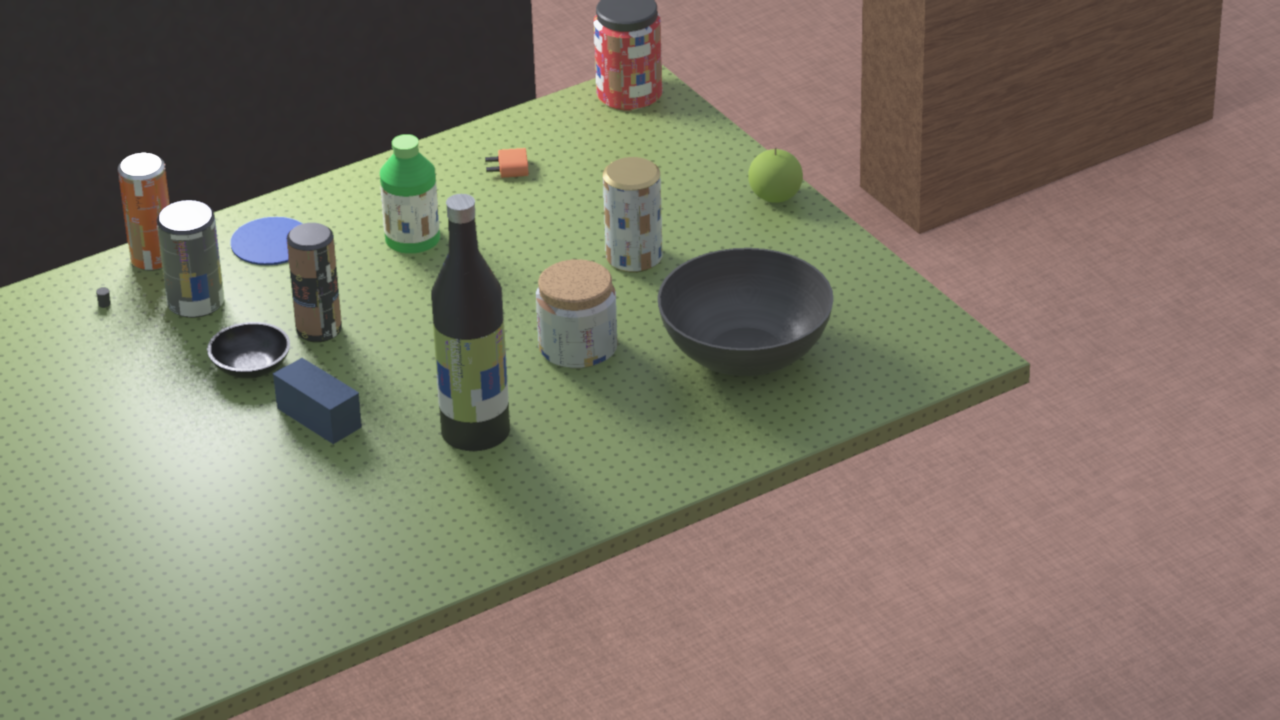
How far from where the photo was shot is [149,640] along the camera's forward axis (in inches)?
142.78

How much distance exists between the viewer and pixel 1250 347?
538.1 centimetres

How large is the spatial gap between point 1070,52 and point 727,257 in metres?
1.73

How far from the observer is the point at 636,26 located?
4.33 m

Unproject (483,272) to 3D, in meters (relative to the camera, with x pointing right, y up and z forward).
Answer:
(-0.165, 0.092, 3.754)

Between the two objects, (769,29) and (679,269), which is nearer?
(679,269)

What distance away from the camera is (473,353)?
3.79m

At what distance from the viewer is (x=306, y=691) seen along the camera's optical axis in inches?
189.36

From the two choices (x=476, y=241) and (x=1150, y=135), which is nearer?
(x=476, y=241)

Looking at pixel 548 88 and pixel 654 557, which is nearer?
pixel 654 557

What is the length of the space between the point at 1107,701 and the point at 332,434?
1355 millimetres

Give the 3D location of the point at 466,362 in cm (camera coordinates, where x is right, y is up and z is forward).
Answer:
(-18.5, -0.3, 379.3)

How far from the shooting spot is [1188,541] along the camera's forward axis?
16.461 ft

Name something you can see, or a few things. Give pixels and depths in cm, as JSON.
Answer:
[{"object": "plug", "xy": [509, 163], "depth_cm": 428.3}, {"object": "bottle", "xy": [409, 198], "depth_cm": 412.4}]

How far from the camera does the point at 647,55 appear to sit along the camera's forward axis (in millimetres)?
4362

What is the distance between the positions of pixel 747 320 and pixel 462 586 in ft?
1.78

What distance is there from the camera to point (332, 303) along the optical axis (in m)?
4.01

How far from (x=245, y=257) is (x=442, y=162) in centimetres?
29.8
